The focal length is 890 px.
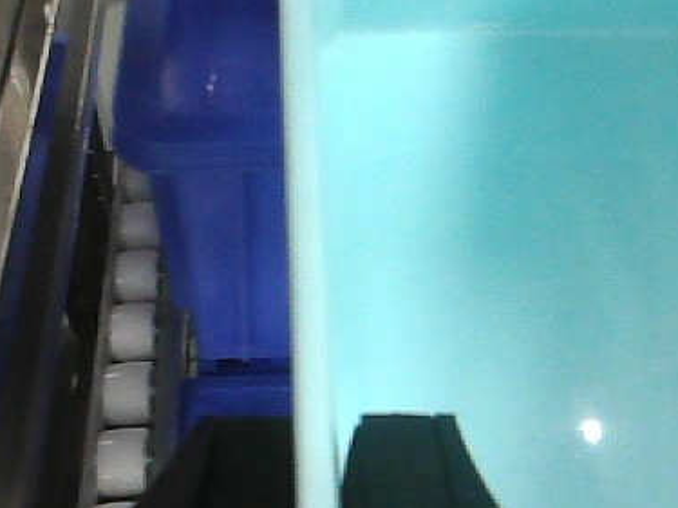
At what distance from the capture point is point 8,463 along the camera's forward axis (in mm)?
430

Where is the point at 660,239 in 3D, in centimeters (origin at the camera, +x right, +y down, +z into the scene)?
(7.6, -0.4, 21.6)

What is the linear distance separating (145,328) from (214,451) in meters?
0.40

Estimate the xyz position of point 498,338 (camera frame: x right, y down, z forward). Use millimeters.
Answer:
(37, 20, 212)

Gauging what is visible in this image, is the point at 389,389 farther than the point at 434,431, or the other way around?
the point at 389,389

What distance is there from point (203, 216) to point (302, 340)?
0.27 metres

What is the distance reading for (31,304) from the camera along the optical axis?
0.47m

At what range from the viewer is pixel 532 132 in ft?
0.74

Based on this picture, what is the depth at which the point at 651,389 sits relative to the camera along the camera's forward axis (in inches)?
8.25

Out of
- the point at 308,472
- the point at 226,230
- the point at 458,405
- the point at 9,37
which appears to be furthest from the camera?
the point at 9,37

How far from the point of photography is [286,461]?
10.2 centimetres

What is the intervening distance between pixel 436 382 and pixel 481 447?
0.69 inches

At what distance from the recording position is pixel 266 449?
104 millimetres

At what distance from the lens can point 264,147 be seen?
0.33m

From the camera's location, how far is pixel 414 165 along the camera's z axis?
22.6cm

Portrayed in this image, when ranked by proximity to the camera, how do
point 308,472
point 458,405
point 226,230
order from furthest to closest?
1. point 226,230
2. point 458,405
3. point 308,472

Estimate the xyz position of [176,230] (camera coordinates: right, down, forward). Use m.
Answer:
(-0.071, -0.010, 0.385)

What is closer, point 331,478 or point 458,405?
point 331,478

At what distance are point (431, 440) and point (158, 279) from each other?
413mm

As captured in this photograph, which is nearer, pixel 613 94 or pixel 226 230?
pixel 613 94

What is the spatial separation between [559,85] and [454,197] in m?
0.04

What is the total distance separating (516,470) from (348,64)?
11.1 centimetres

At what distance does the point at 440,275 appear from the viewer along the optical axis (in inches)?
8.56
